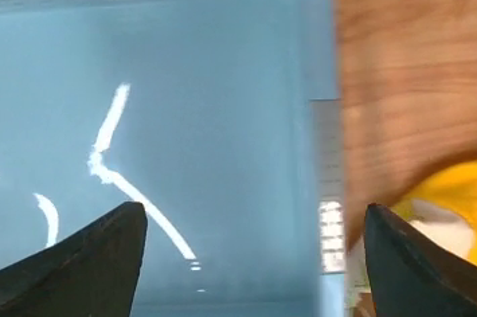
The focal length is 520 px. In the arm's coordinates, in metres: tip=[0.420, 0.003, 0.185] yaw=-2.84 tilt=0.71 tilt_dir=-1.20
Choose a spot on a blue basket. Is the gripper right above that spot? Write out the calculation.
Blue basket: pixel (32, 97)
Where the gripper would land: (280, 137)
Offset right in the picture ≈ -0.151 m
Offset up in the picture ≈ 0.024 m
Picture right, in the arm's axes = (cos(yaw), sin(yaw)) = (cos(-2.84), sin(-2.84)) = (-0.955, -0.297)
Picture up, in the arm's axes = (-sin(yaw), cos(yaw)) = (0.297, -0.955)
Move = offset right × picture right + offset up × picture up = -0.151 × (-0.955, -0.297) + 0.024 × (0.297, -0.955) = (0.151, 0.022) m
New position = tip + move = (0.420, 0.003) + (0.151, 0.022) = (0.571, 0.025) m
Length of the move = √(0.151² + 0.022²) = 0.153 m
Lined up (within 0.02 m)? 0.153 ≥ 0.02, so no
